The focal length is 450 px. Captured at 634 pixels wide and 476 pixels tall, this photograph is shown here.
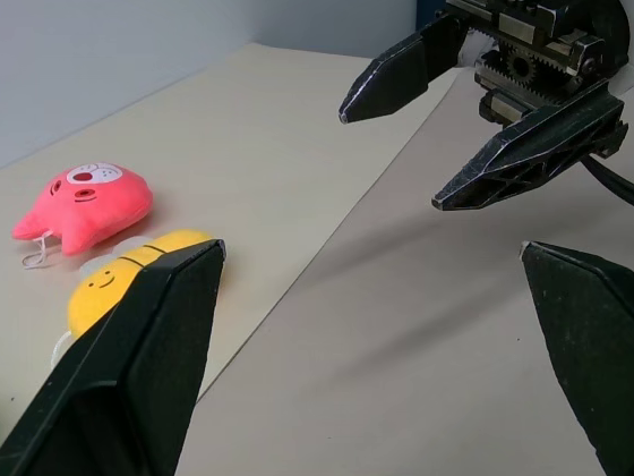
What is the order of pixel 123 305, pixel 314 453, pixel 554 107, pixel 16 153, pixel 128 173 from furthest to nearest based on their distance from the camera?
pixel 16 153
pixel 128 173
pixel 314 453
pixel 554 107
pixel 123 305

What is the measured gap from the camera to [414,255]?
1.112 ft

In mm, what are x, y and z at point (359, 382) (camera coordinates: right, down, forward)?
(25, 84, 258)

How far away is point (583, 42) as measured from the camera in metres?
0.151

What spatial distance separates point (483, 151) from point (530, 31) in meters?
0.053

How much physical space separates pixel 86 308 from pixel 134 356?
24.1 cm

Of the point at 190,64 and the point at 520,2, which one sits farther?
the point at 190,64

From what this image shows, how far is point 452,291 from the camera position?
30.7cm

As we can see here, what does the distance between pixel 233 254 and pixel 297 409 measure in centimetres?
14.4

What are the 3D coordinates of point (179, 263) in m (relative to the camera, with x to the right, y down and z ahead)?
(-0.025, 0.005, 0.082)

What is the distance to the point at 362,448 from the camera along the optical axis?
0.748 ft

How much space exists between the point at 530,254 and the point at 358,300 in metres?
0.211

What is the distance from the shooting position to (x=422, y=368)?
0.858 ft

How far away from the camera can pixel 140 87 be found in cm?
64.3

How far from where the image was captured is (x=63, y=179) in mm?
363

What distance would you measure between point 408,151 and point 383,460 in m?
0.325

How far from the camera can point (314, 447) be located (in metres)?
0.231

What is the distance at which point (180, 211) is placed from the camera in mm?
405

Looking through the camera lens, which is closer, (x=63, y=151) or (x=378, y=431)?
(x=378, y=431)

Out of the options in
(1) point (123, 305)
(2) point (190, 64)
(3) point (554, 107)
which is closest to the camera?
(1) point (123, 305)

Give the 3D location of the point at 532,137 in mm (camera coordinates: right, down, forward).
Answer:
(76, -35, 153)

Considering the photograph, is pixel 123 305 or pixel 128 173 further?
pixel 128 173

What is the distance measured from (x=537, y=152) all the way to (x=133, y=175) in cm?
33.5
